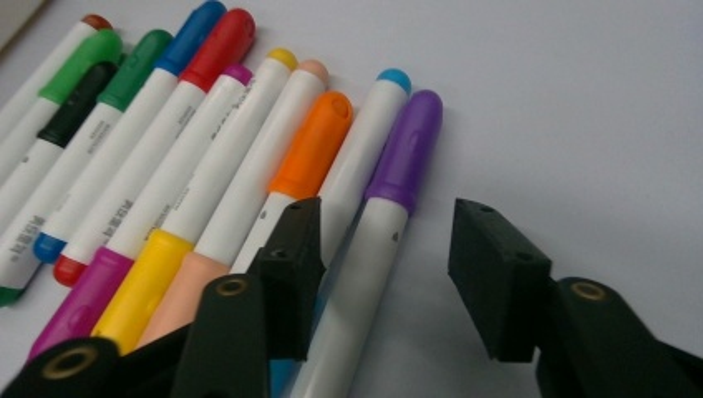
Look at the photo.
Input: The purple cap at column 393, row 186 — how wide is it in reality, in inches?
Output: 0.6 inches
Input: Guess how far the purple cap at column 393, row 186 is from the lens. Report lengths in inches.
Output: 4.6 inches
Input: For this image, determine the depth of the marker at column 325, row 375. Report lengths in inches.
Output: 3.9 inches
